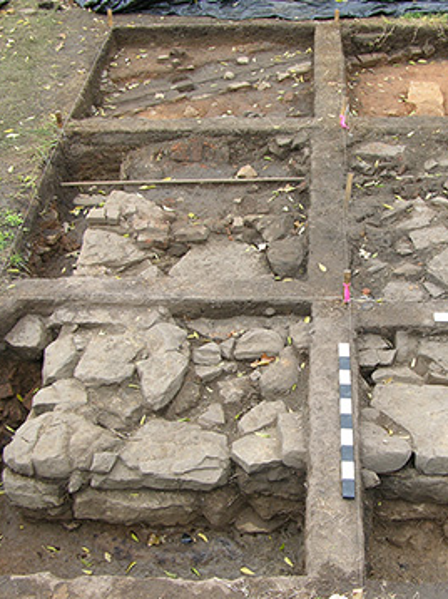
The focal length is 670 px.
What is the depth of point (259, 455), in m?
3.863
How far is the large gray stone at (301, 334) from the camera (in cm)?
448.8
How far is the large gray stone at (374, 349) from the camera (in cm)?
440.2
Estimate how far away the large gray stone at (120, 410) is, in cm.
414.8
